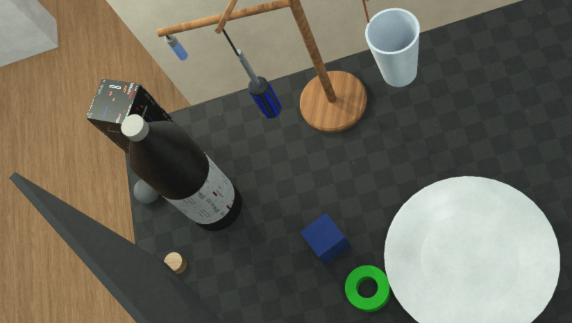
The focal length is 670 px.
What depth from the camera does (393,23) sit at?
2.737ft

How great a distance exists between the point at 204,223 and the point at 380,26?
0.423 metres

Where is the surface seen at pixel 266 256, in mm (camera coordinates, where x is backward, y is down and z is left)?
(-1048, 150, 31)

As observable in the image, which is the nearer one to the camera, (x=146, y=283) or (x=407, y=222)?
(x=146, y=283)

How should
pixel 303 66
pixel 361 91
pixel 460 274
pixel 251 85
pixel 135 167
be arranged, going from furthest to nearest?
pixel 303 66 → pixel 361 91 → pixel 460 274 → pixel 135 167 → pixel 251 85

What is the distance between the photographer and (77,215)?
0.722 metres

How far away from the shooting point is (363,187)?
1053mm

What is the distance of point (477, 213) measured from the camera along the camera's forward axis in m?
0.988

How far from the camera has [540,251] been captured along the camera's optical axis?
0.935 m

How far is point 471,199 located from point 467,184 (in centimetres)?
2.3

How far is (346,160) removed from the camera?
1.078m

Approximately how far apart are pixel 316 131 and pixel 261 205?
0.507 feet

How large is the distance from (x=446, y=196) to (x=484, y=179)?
0.062m

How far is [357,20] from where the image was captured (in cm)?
159.9

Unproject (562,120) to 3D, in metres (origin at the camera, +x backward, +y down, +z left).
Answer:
(-1.015, -0.063, -0.421)

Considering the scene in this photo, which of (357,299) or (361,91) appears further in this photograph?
(361,91)

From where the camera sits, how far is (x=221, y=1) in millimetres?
1437
